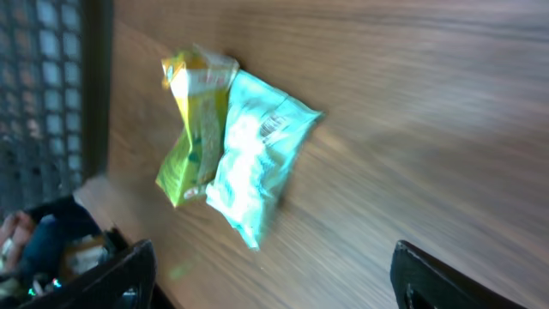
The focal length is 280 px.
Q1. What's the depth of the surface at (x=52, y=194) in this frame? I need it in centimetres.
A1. Approx. 43 cm.

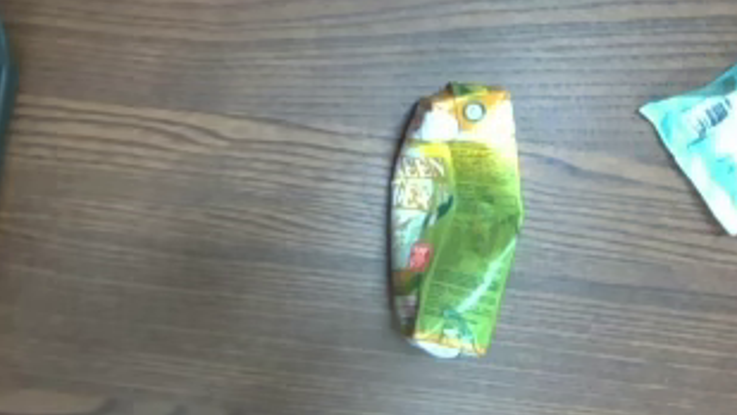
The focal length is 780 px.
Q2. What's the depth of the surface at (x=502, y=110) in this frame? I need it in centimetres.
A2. Approx. 38 cm.

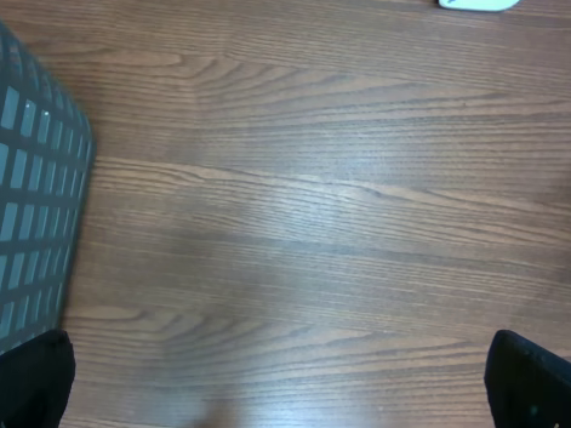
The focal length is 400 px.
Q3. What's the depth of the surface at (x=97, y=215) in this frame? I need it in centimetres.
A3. Approx. 42 cm.

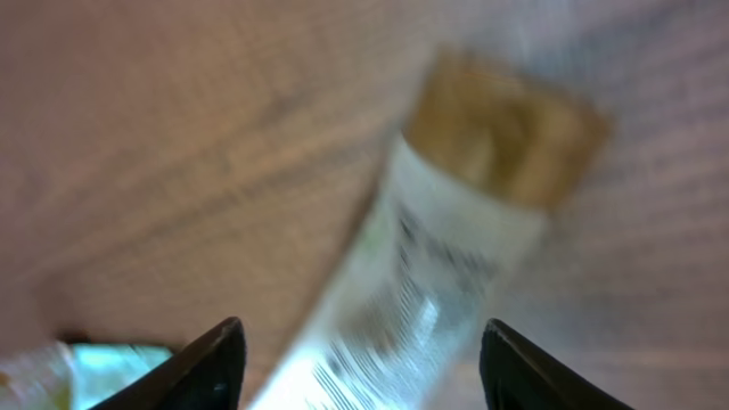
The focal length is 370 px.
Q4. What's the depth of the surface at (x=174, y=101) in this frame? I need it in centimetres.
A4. Approx. 17 cm.

